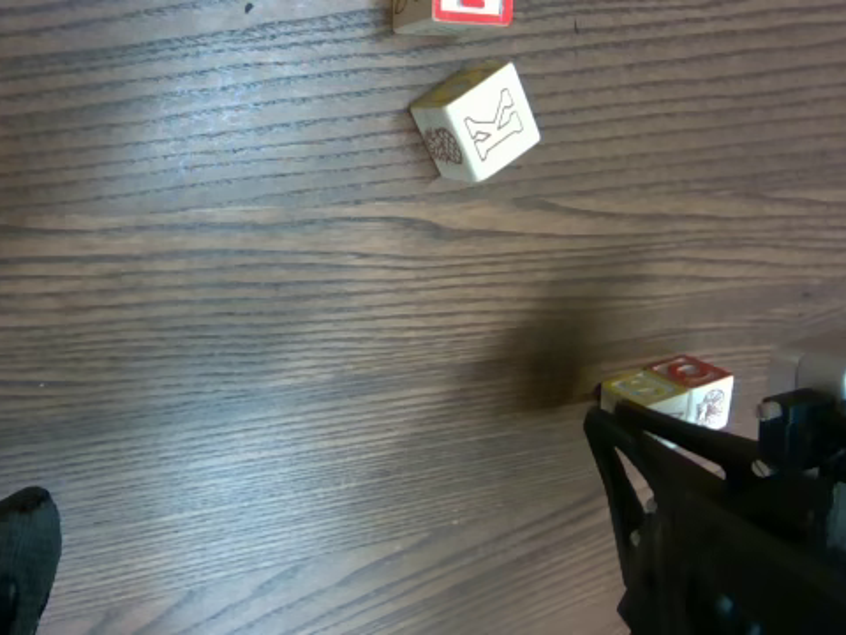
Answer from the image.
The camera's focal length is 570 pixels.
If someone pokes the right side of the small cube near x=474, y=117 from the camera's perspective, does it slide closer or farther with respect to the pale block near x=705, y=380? Farther.
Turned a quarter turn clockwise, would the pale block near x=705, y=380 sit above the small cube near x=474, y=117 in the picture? No.
